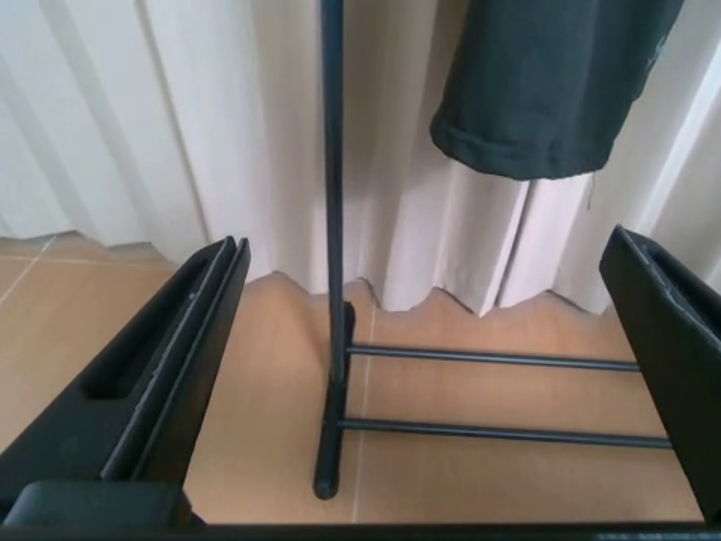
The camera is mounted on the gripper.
Q1. how far the spot at pixel <202, 235> from the spot at pixel <220, 104>
Give it in centimetres.
A1. 33.1

Q2. Camera distance of the spot at pixel <457, 340>? Give it in centimetres.
A2. 103.9

Q3. Estimate the distance from the camera to the spot at pixel <709, 149>. Give it in centimetres.
A3. 83.5

Q4. Looking at this photo, what's the depth of the spot at pixel <92, 105>? Give it in centimetres.
A4. 91.2

Q5. Is it more than 200 cm from the camera to the spot at pixel <694, 260>? True or false?
A5. False.

Q6. What distance is the spot at pixel <202, 235> from the camera at? Give it in centimetres.
A6. 107.5

